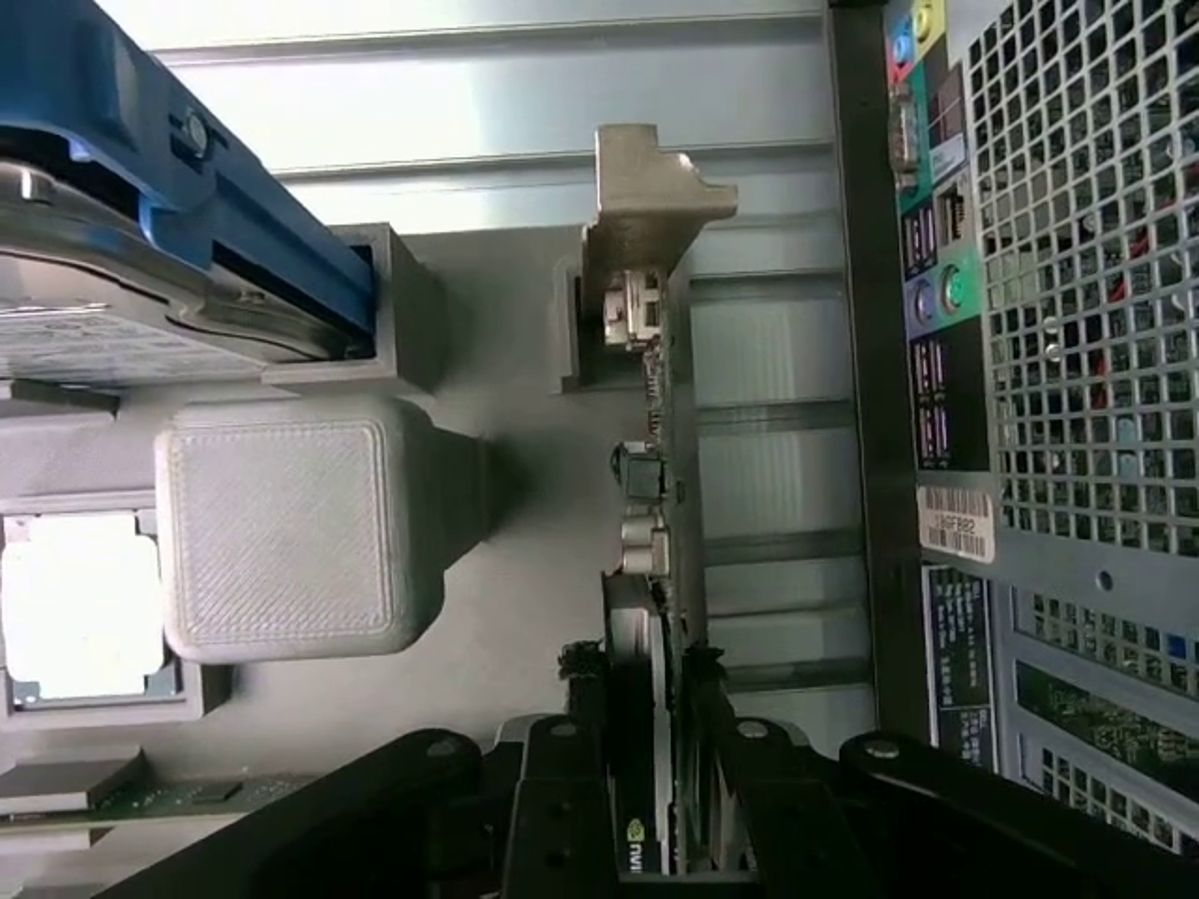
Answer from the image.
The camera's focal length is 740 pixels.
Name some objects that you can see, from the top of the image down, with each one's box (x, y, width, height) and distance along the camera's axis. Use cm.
blue hard drive caddy: [0, 0, 375, 358]; 7.5 cm
green circuit board: [0, 775, 315, 60]; 20.1 cm

